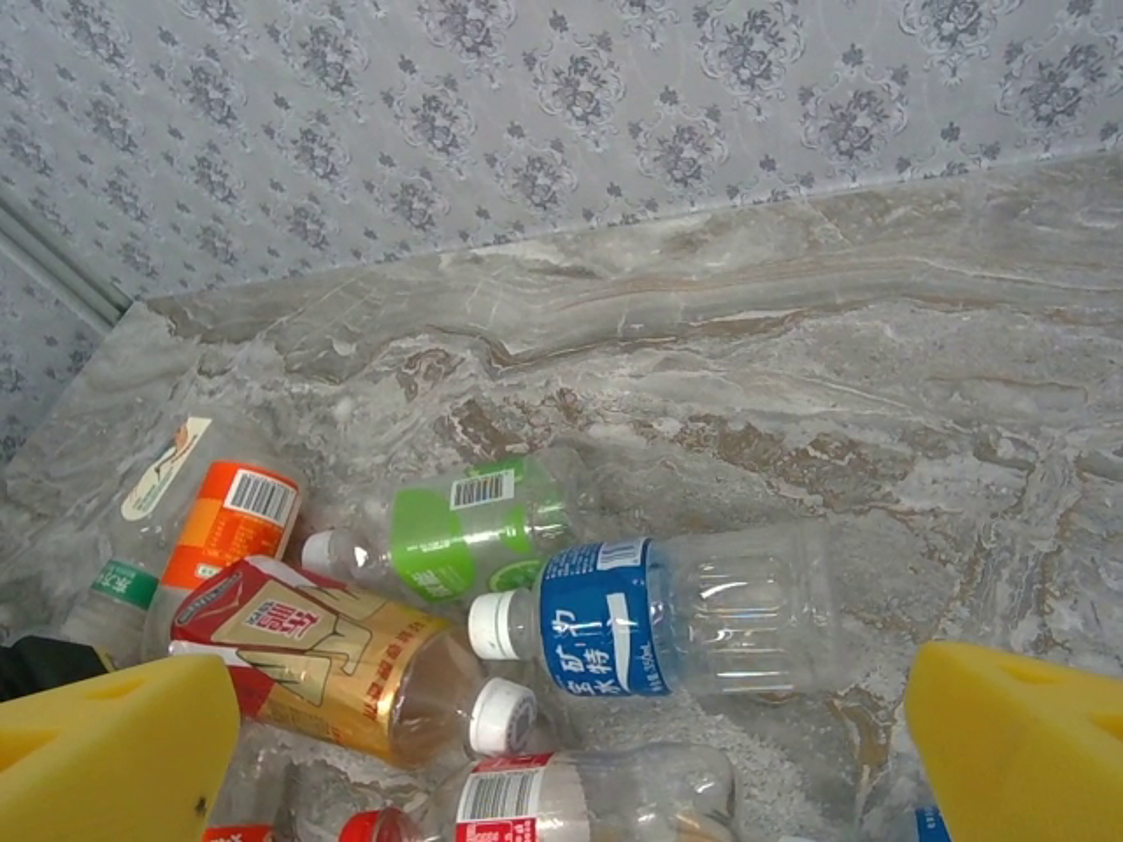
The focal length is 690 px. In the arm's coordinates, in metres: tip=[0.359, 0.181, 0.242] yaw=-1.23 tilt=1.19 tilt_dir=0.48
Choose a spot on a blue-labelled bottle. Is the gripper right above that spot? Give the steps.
Blue-labelled bottle: pixel (650, 618)
Where the gripper would land: below the picture
Offset right in the picture ≈ -0.023 m
Offset up in the picture ≈ 0.085 m
Picture right, in the arm's axes = (cos(yaw), sin(yaw)) = (cos(-1.23), sin(-1.23)) = (0.334, -0.942)
Picture up, in the arm's axes = (-sin(yaw), cos(yaw)) = (0.942, 0.334)
Move = offset right · picture right + offset up · picture up = -0.023 · (0.334, -0.942) + 0.085 · (0.942, 0.334) = (0.072, 0.050) m
New position = tip + move = (0.359, 0.181) + (0.072, 0.050) = (0.431, 0.231) m
Length of the move = √(0.072² + 0.050²) = 0.088 m
Lined up (within 0.02 m)? 0.088 ≥ 0.02, so no
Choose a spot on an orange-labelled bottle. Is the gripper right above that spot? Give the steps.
Orange-labelled bottle: pixel (220, 527)
Where the gripper would land: below the picture
Offset right in the picture ≈ -0.260 m
Offset up in the picture ≈ 0.177 m
Picture right, in the arm's axes = (cos(yaw), sin(yaw)) = (cos(-1.23), sin(-1.23)) = (0.334, -0.942)
Picture up, in the arm's axes = (-sin(yaw), cos(yaw)) = (0.942, 0.334)
Move = offset right · picture right + offset up · picture up = -0.260 · (0.334, -0.942) + 0.177 · (0.942, 0.334) = (0.080, 0.304) m
New position = tip + move = (0.359, 0.181) + (0.080, 0.304) = (0.439, 0.485) m
Length of the move = √(0.080² + 0.304²) = 0.314 m
Lined up (within 0.02 m)? 0.314 ≥ 0.02, so no
